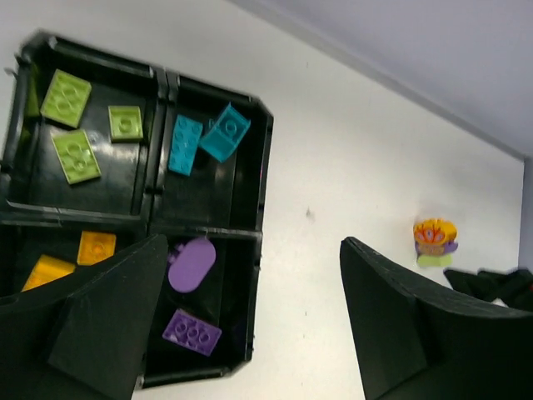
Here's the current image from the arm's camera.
Q1. Is the width of the purple brick at (186,331) above 0.064 m? Write 1 for yes and 0 for no.
A1. 0

Q2. Based on this photo, what's the distance between the black tray at (36,191) and the purple brick at (186,331), in meters?
A2. 0.215 m

